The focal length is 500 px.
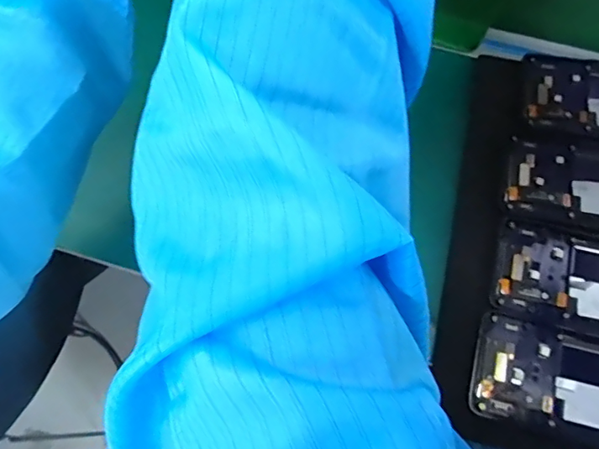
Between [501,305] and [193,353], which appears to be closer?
[193,353]

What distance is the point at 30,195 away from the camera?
11.77 inches

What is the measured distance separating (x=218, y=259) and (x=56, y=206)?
217 mm

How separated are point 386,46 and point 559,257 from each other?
0.306 metres

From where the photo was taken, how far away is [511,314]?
39.9cm

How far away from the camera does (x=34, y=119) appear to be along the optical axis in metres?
0.284

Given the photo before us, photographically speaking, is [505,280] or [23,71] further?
[505,280]

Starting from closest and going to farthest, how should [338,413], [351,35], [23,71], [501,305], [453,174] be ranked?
[338,413]
[351,35]
[23,71]
[501,305]
[453,174]

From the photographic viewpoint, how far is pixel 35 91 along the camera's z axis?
0.936ft

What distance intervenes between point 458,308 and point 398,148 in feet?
0.819

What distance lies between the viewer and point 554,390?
0.381m

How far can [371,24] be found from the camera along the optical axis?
183 mm

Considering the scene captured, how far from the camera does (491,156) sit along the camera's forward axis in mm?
446

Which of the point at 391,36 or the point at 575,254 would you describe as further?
the point at 575,254

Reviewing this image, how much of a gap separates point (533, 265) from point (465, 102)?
16.2 centimetres

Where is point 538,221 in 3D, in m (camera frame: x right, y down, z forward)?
(0.204, -0.003, 0.423)

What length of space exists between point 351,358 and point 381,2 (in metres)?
0.128

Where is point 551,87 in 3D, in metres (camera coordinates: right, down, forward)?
(0.236, -0.128, 0.462)

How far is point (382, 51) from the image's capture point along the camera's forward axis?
0.608 ft

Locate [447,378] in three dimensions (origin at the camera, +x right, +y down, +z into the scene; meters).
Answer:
(0.116, 0.120, 0.393)

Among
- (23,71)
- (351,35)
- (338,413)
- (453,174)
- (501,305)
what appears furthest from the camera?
(453,174)

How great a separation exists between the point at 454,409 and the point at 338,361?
289 millimetres

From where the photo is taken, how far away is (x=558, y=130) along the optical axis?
44.9cm
